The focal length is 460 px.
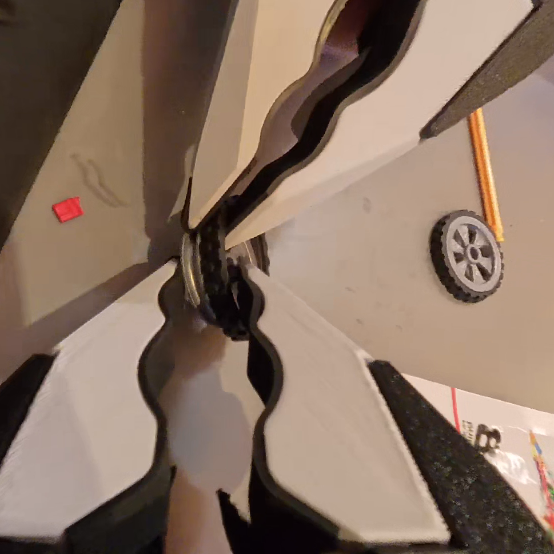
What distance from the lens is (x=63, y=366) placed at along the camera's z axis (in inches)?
3.39

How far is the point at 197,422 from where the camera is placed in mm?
152

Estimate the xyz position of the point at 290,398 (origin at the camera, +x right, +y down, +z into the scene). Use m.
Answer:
(0.002, 0.023, 0.085)

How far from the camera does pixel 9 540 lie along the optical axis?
5.5 cm

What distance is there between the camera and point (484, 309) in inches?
9.84

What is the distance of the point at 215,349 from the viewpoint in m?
0.16

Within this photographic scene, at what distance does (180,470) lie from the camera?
0.475 ft

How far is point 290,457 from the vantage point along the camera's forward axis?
0.07m

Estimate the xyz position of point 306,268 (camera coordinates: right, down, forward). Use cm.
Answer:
(1.0, -0.2, 19.5)

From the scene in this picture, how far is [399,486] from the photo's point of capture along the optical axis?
0.230 ft

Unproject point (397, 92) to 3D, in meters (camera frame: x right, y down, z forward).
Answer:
(0.030, -0.047, 0.132)

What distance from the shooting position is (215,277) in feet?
0.43
